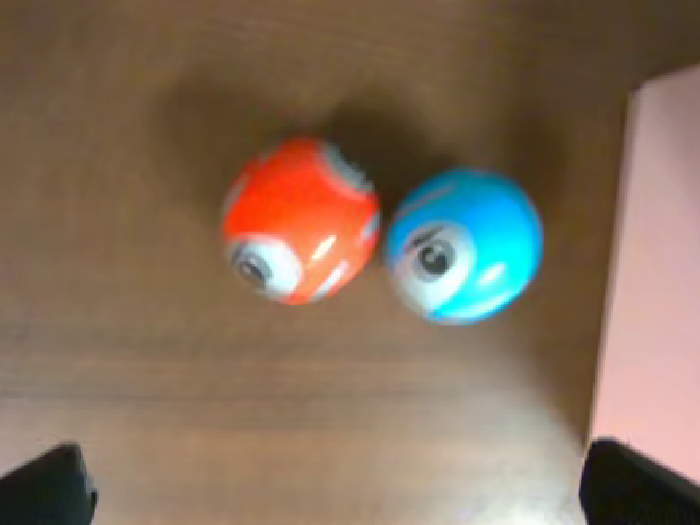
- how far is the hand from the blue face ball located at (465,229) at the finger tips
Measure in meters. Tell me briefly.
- Looks like 0.115 metres.
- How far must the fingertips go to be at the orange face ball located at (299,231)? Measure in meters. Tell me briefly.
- Around 0.099 metres to the orange face ball located at (299,231).
